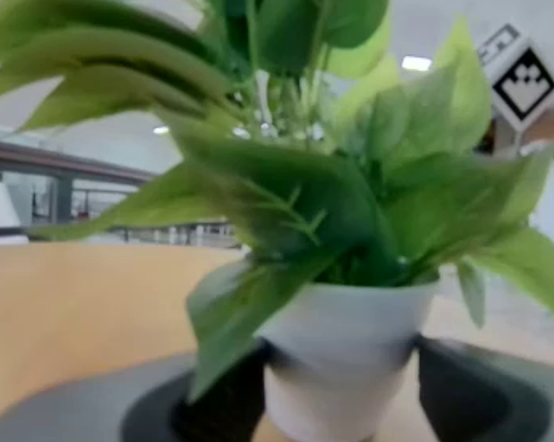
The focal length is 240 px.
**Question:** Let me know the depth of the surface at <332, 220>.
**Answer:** 9.0 centimeters.

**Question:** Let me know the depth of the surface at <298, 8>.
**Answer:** 6.2 centimeters.

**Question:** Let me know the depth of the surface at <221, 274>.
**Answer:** 8.8 centimeters.

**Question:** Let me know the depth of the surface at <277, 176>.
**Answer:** 6.9 centimeters.

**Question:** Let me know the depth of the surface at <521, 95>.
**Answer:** 11.8 centimeters.

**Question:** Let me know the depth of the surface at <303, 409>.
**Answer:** 9.8 centimeters.

